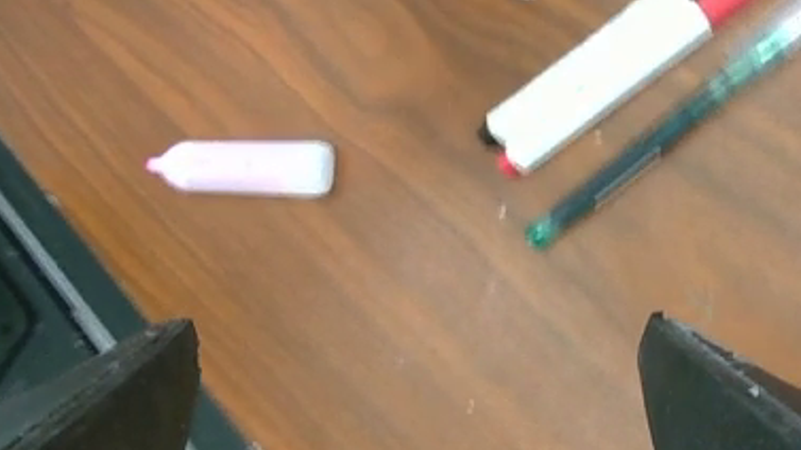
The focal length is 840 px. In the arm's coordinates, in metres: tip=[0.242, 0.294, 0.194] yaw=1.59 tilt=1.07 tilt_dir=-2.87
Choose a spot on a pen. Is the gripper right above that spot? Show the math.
Pen: pixel (799, 20)
Spot straight below the gripper: (623, 341)
Offset right in the picture ≈ 0.067 m
Offset up in the picture ≈ 0.109 m
Picture right, in the arm's axes = (cos(yaw), sin(yaw)) = (cos(1.59), sin(1.59)) = (-0.019, 1.000)
Picture up, in the arm's axes = (-sin(yaw), cos(yaw)) = (-1.000, -0.019)
Move = offset right * picture right + offset up * picture up = 0.067 * (-0.019, 1.000) + 0.109 * (-1.000, -0.019) = (-0.110, 0.065) m
Target = tip + move = (0.242, 0.294) + (-0.110, 0.065) = (0.132, 0.359) m
Distance to move = sqrt((-0.110)^2 + 0.065^2) = 0.128 m
Lined up (within 0.02 m)? 0.128 >= 0.02, so no
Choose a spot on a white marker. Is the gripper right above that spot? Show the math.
White marker: pixel (239, 166)
Spot straight below the gripper: (623, 341)
Offset right in the picture ≈ -0.164 m
Offset up in the picture ≈ 0.077 m
Picture right, in the arm's axes = (cos(yaw), sin(yaw)) = (cos(1.59), sin(1.59)) = (-0.019, 1.000)
Picture up, in the arm's axes = (-sin(yaw), cos(yaw)) = (-1.000, -0.019)
Move = offset right * picture right + offset up * picture up = -0.164 * (-0.019, 1.000) + 0.077 * (-1.000, -0.019) = (-0.074, -0.165) m
Target = tip + move = (0.242, 0.294) + (-0.074, -0.165) = (0.168, 0.129) m
Distance to move = sqrt((-0.074)^2 + (-0.165)^2) = 0.181 m
Lined up (within 0.02 m)? 0.181 >= 0.02, so no
